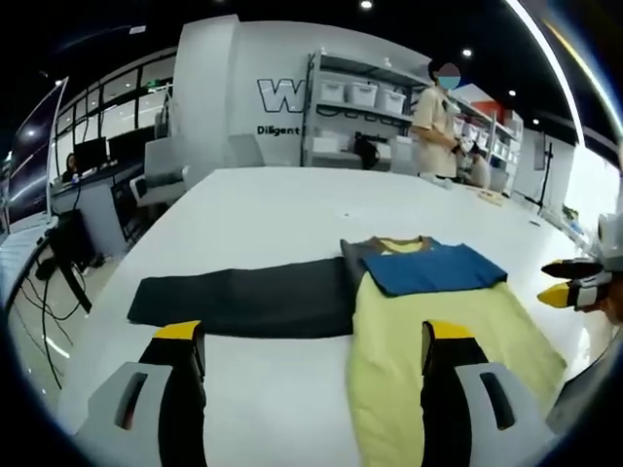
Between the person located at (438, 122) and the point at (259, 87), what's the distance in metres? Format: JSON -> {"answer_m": 2.039}
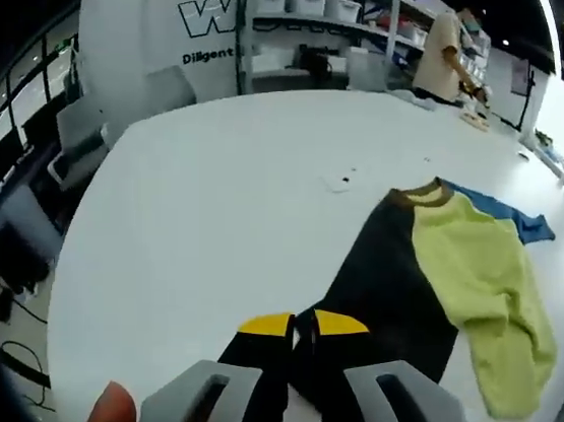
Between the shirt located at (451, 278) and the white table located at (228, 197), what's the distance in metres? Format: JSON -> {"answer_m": 0.287}
